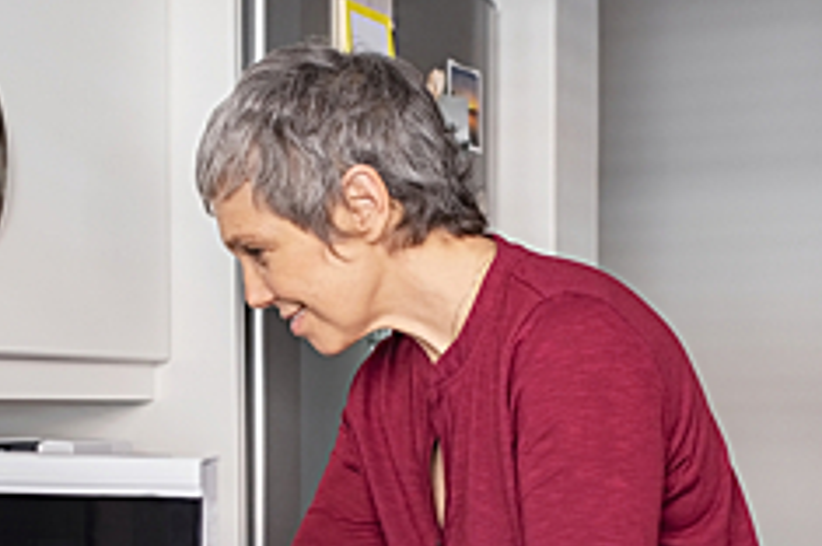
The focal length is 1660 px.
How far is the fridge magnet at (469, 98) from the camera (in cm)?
214.3
